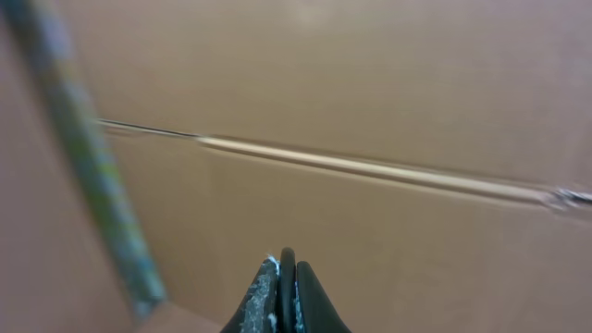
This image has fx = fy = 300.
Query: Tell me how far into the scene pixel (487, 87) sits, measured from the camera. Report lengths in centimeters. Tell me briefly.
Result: Pixel (487, 87) sits 23.3 centimeters from the camera.
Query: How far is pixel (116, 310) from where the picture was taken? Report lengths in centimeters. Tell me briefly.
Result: Measured from the camera, pixel (116, 310) is 57.4 centimeters away.
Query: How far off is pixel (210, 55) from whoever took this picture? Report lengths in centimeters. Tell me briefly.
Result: From the viewpoint of this photo, pixel (210, 55) is 31.3 centimeters away.
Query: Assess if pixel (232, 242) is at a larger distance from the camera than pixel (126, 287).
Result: No
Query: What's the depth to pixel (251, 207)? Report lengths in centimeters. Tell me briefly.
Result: Pixel (251, 207) has a depth from the camera of 40.7 centimeters.
